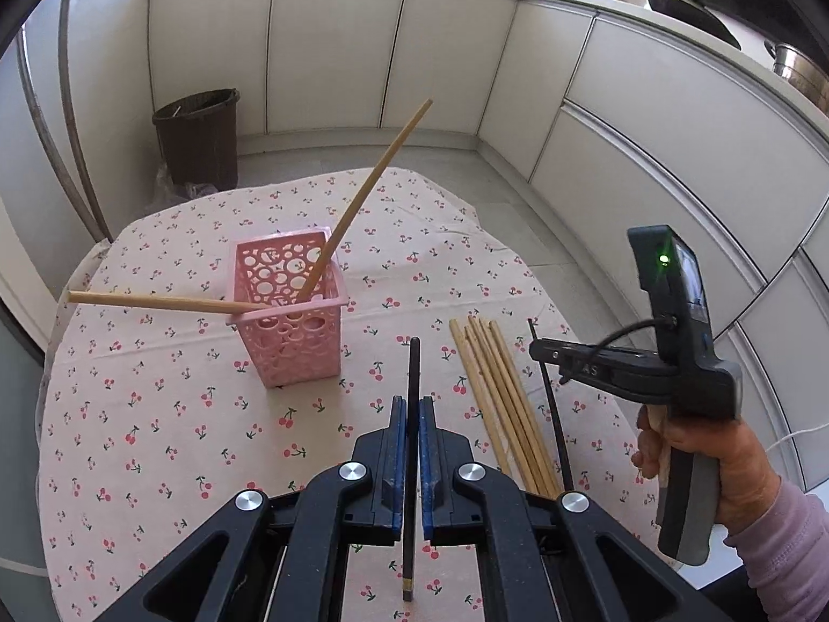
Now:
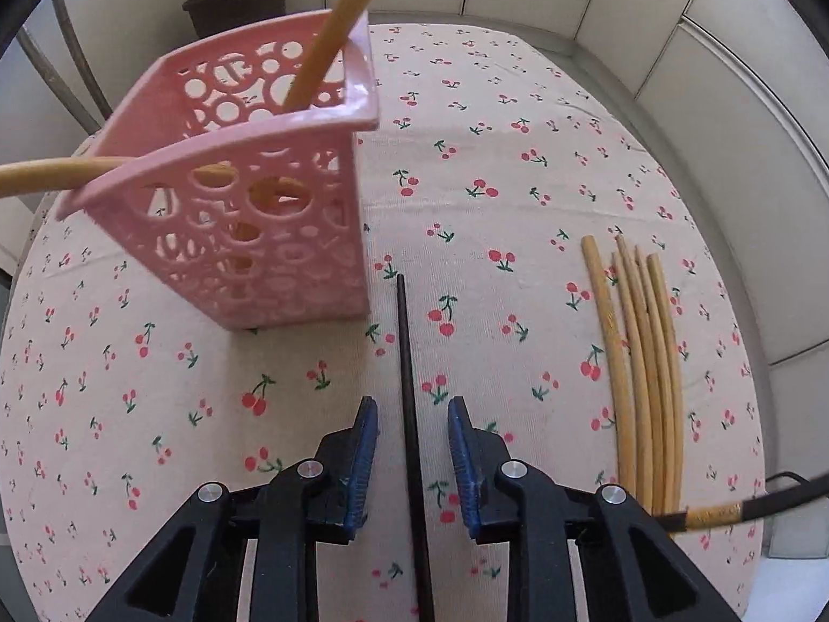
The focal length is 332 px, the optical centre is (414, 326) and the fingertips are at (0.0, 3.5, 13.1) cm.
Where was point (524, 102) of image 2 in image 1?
[416, 237]
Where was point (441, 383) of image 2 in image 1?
[379, 402]
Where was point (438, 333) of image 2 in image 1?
[375, 380]
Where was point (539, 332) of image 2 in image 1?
[428, 373]
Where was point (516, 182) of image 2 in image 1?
[410, 295]
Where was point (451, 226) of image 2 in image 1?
[375, 326]
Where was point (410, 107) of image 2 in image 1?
[347, 254]
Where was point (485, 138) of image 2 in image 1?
[391, 270]
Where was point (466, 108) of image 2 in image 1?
[380, 250]
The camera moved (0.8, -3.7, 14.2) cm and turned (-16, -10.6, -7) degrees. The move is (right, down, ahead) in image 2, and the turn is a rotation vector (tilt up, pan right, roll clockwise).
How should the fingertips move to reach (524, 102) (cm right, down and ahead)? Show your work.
Match in image 1: (416, 237)
Lens distortion: too large to triangulate
Depth: about 19.5 cm
Right of the camera: about 8.1 cm
Down from the camera: about -16.6 cm
Offset = (right, down, depth) - fingertips = (8.1, -16.6, 19.5) - (0.0, 3.5, 13.1) = (8.1, -20.1, 6.4) cm
Between the fingers? no
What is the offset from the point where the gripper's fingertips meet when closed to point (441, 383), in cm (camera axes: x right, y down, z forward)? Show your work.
Match in image 1: (379, 402)
Lens distortion: small
Corrected for the turn = (379, 402) rotated by (16, 10.6, 7) degrees = (438, 307)
Shift in y = 307 - 383 = -76 px
Pixels from centre = 307 - 326 = -19 px
Depth = (focal length * move down - pixels from centre * move ahead) / shift = (332 * (-3.7) - (-19) * 14.2) / (-76) = (-1228.4 - (-269.8)) / (-76) = -958.6 / (-76) = 12.6 cm
Right of the camera = (x - centre x) * depth / focal length = (441 - 414) * 12.6 / 332 = 1.0 cm
Down from the camera = (y - centre y) * depth / focal length = (383 - 326) * 12.6 / 332 = 2.2 cm
Offset = (right, down, depth) - fingertips = (1.0, 2.2, 12.6) - (0.0, 3.5, 13.1) = (1.0, -1.3, -0.5) cm
Between the fingers? maybe
